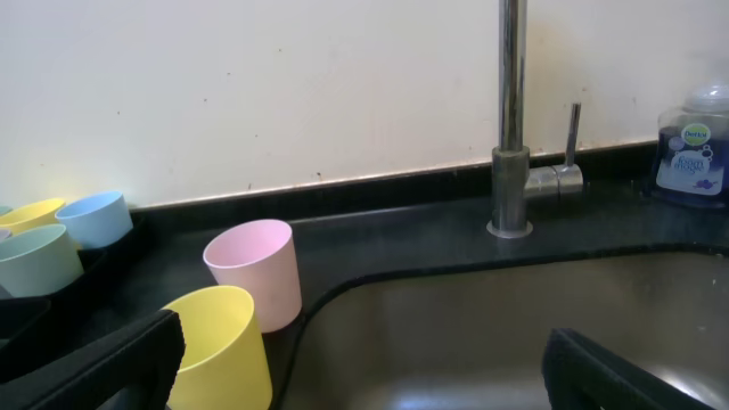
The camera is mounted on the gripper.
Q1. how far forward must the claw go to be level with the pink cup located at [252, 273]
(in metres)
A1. It's 0.170 m.

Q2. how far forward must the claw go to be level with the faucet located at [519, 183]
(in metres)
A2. It's 0.273 m.

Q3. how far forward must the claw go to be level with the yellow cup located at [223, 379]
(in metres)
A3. It's 0.074 m.

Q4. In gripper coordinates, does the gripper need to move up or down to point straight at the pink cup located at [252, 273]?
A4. You'd move down.

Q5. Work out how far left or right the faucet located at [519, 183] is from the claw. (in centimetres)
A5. 15.2 cm to the right, more or less.

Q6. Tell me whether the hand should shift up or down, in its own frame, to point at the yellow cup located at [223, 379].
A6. Move the gripper down.

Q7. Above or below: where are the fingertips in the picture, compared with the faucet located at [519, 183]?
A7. In the picture, the fingertips are below the faucet located at [519, 183].

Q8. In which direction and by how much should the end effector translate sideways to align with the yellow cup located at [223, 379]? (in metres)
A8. That's 0.084 m to the left.

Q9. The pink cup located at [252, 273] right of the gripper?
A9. no

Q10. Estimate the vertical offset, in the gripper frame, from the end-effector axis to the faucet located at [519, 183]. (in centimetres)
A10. Move the gripper 7.8 cm down.

